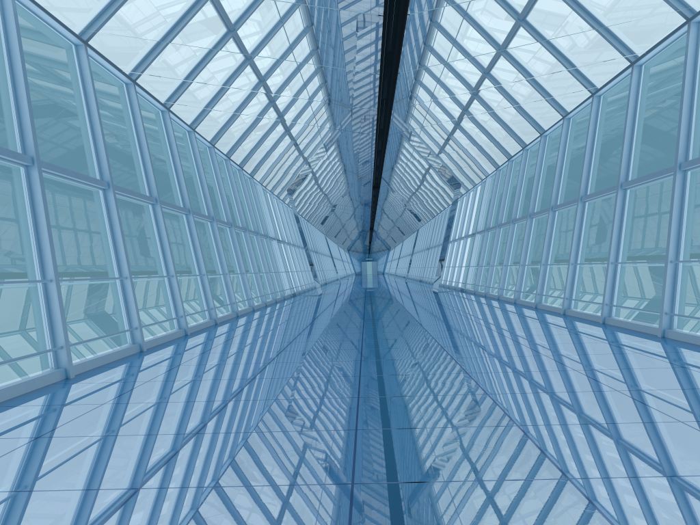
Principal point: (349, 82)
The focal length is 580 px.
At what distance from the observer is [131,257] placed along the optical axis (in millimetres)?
27104

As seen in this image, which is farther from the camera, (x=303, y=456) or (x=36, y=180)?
(x=36, y=180)

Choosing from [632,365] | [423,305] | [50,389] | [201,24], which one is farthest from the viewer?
[423,305]

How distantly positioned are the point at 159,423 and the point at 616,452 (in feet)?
9.40

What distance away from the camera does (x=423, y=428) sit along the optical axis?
361 cm

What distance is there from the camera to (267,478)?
282 cm

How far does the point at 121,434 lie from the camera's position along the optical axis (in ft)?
12.1

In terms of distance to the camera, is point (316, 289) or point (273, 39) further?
point (316, 289)

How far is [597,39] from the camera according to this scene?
8.79 meters

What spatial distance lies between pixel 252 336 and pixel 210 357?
226 cm

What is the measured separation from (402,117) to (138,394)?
6.77m

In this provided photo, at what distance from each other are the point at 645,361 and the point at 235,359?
4.42m

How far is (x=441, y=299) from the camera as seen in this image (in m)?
18.1

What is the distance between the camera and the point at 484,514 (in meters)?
2.34

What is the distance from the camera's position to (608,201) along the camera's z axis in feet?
96.1

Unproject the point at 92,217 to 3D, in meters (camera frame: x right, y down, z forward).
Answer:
(-13.50, 7.11, 30.35)

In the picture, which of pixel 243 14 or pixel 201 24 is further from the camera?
pixel 201 24

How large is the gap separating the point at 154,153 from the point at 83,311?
8.31 m

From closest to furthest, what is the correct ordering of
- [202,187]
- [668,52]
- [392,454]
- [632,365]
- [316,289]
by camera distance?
1. [392,454]
2. [632,365]
3. [202,187]
4. [316,289]
5. [668,52]

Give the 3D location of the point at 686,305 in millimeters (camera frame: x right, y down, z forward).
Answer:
(16935, 11221, 29113)

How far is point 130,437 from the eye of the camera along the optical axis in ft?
11.8

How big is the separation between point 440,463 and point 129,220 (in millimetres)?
28268

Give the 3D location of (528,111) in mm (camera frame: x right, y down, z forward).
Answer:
(3986, 660, 12905)
